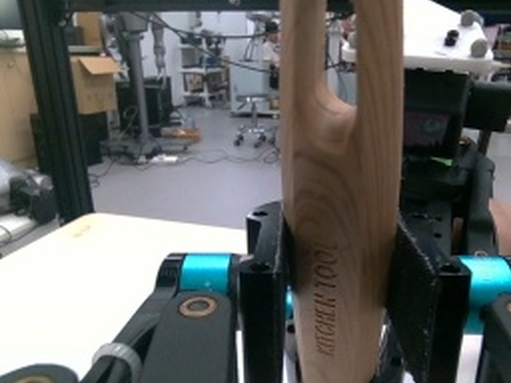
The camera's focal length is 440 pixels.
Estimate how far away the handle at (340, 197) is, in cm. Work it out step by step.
Real size: about 2.4 cm
Opposite edges: (284, 197), (398, 197)
Size in the image = 398 - 284 = 114 px
Distance = focal length * real size / size in the image = 440 * 2.4 / 114 = 9.3 cm
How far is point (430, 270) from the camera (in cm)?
7.7
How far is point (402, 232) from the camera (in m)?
0.092
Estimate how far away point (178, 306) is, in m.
0.071
